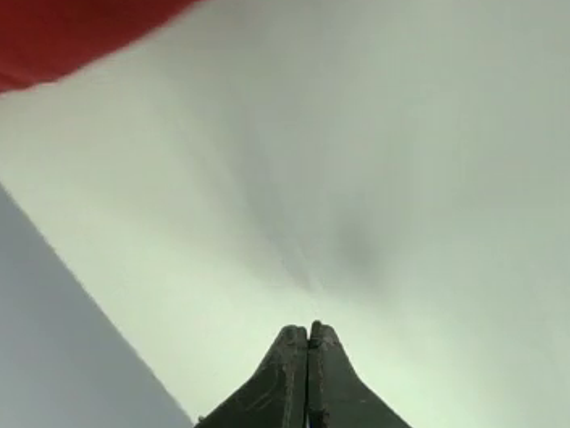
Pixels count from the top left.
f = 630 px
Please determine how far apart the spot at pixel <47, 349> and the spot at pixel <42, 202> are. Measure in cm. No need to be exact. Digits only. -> 10
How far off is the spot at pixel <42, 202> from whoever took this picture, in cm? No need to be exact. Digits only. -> 18
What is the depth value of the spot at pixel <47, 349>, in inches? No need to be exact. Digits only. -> 10
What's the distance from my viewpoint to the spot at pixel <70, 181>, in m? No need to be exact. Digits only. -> 0.17
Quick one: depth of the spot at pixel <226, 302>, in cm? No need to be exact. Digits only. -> 18
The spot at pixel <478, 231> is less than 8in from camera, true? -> yes
